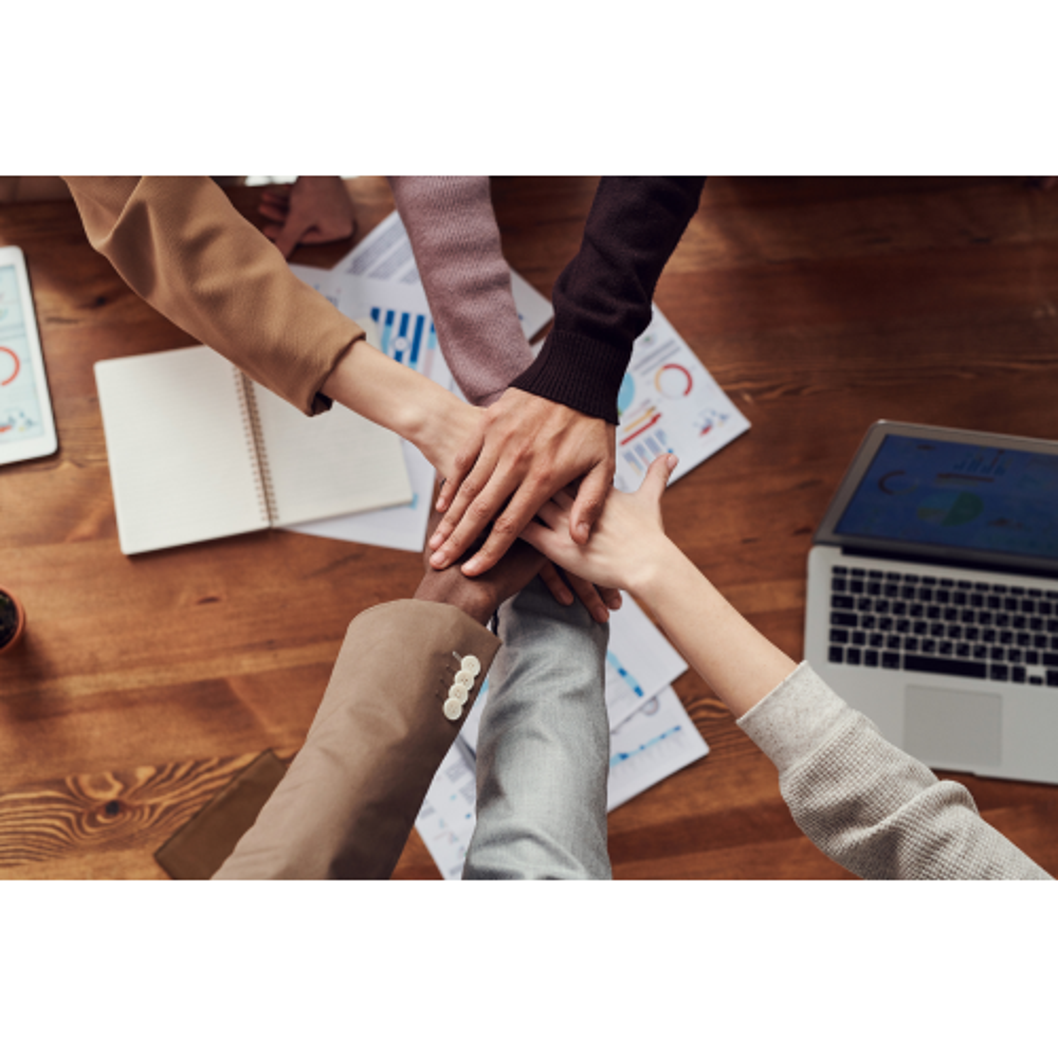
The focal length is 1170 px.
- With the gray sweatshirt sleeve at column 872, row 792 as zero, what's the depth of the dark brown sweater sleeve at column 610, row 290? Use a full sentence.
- The depth of the dark brown sweater sleeve at column 610, row 290 minus the depth of the gray sweatshirt sleeve at column 872, row 792 comes out to 13.8 cm.
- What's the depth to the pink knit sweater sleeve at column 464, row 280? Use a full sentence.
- In camera coordinates, the pink knit sweater sleeve at column 464, row 280 has a depth of 105.7 cm.
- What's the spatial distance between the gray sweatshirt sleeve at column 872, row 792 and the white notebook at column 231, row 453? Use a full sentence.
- The actual distance between the gray sweatshirt sleeve at column 872, row 792 and the white notebook at column 231, row 453 is close to 67.0 cm.
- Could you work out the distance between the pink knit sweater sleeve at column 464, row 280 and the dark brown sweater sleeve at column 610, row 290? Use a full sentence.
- distance from the pink knit sweater sleeve at column 464, row 280 to the dark brown sweater sleeve at column 610, row 290 is roughly 14.1 cm
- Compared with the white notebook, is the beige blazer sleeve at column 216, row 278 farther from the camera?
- no
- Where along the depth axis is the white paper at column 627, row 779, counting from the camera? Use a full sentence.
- Seen from the camera, the white paper at column 627, row 779 lies at a depth of 111.7 cm.
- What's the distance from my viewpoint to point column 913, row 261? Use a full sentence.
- The estimated depth of point column 913, row 261 from the camera is 120.9 cm.
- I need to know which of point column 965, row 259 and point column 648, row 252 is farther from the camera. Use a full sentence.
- Between point column 965, row 259 and point column 648, row 252, the object deeper in the scene is point column 965, row 259.
